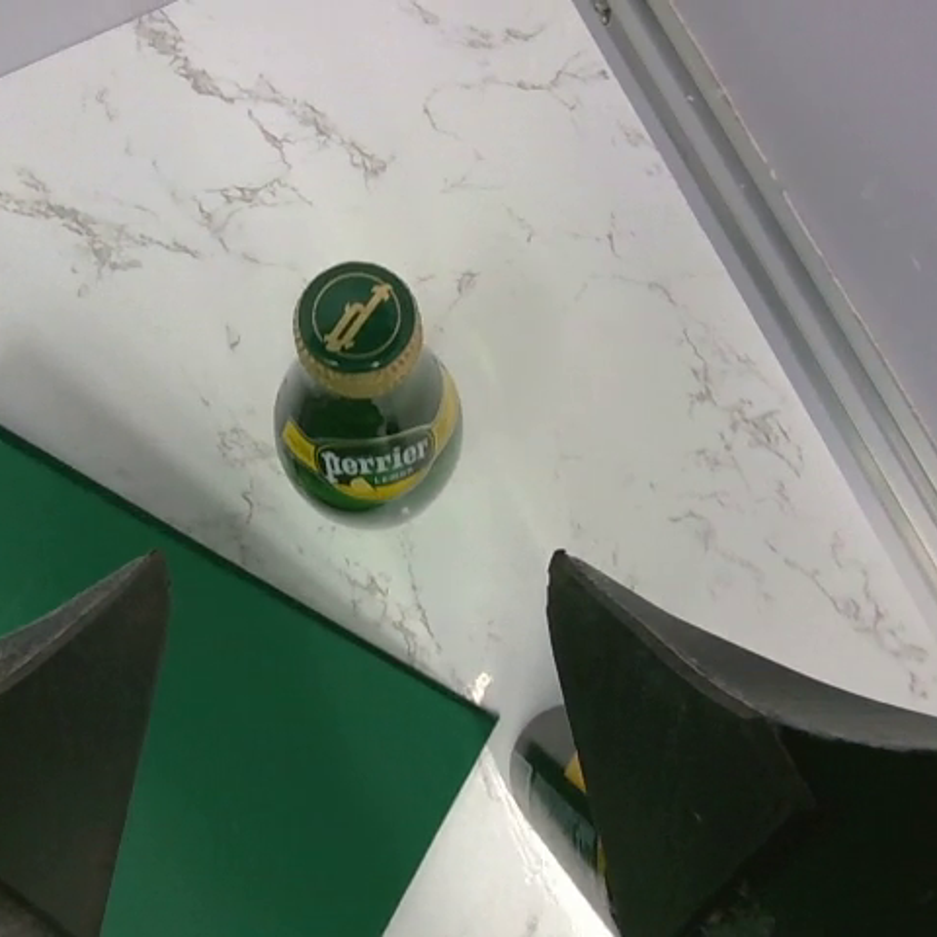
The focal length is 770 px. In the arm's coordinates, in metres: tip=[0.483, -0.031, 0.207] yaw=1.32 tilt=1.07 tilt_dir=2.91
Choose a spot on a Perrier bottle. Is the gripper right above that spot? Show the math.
Perrier bottle: at (362, 434)
Where the gripper would land: (380, 603)
Error right in the image ≈ 0.000 m
Error up in the image ≈ 0.040 m
Image right, in the arm's axes = (cos(yaw), sin(yaw)) = (cos(1.32), sin(1.32)) = (0.248, 0.969)
Image up, in the arm's axes = (-sin(yaw), cos(yaw)) = (-0.969, 0.248)
Move = error right · image right + error up · image up = 0.000 · (0.248, 0.969) + 0.040 · (-0.969, 0.248) = (-0.039, 0.010) m
Target = tip + move = (0.483, -0.031) + (-0.039, 0.010) = (0.444, -0.021) m
Distance to move = √((-0.039)² + 0.010²) = 0.040 m
Lined up (within 0.02 m)? 0.040 ≥ 0.02, so no
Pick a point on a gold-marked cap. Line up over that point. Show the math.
Gold-marked cap: at (358, 323)
Where the gripper would land: (380, 603)
Error right in the image ≈ 0.001 m
Error up in the image ≈ 0.053 m
Image right, in the arm's axes = (cos(yaw), sin(yaw)) = (cos(1.32), sin(1.32)) = (0.248, 0.969)
Image up, in the arm's axes = (-sin(yaw), cos(yaw)) = (-0.969, 0.248)
Move = error right · image right + error up · image up = 0.001 · (0.248, 0.969) + 0.053 · (-0.969, 0.248) = (-0.051, 0.014) m
Target = tip + move = (0.483, -0.031) + (-0.051, 0.014) = (0.432, -0.017) m
Distance to move = √((-0.051)² + 0.014²) = 0.053 m
Lined up to begin with (within 0.02 m)? 0.053 ≥ 0.02, so no
